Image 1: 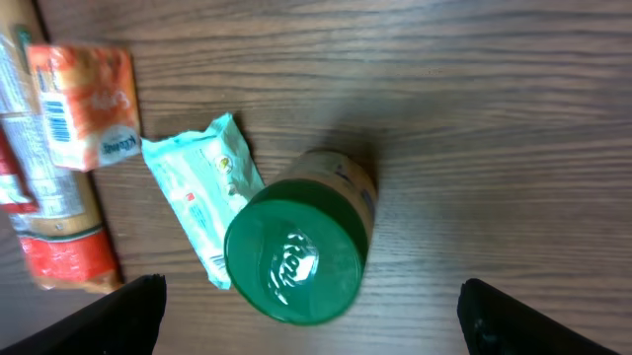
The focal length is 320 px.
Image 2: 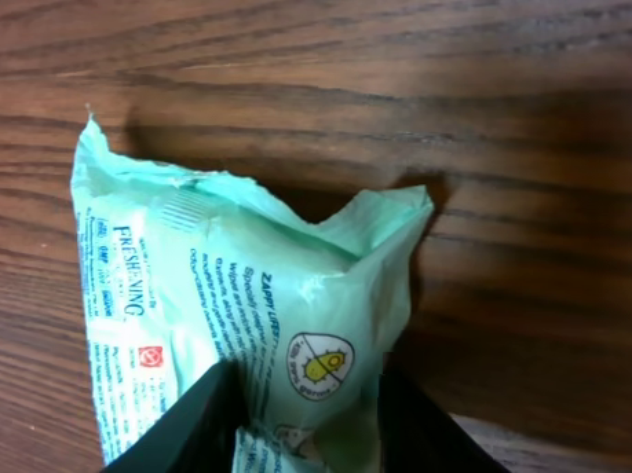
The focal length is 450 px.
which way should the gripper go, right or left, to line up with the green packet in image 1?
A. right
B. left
B. left
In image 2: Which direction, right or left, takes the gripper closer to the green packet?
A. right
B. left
B. left
